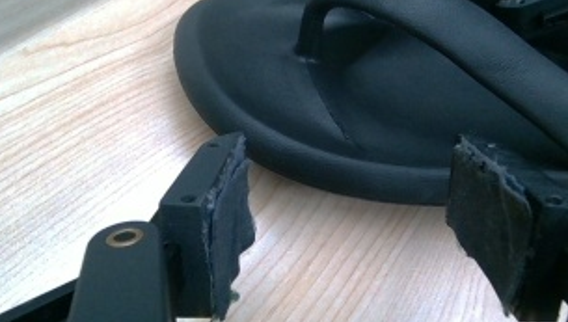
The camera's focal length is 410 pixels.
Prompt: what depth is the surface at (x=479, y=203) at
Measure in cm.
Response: Estimated at 9 centimetres.

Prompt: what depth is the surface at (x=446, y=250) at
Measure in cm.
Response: Estimated at 18 centimetres.

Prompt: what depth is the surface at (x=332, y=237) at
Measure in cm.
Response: Estimated at 17 centimetres.

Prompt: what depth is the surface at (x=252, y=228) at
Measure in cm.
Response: Estimated at 11 centimetres.

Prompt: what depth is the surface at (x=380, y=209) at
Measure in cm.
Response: Estimated at 18 centimetres.

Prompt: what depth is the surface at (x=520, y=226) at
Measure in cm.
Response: Estimated at 7 centimetres.

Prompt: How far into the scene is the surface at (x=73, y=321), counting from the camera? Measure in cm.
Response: Approximately 6 centimetres.

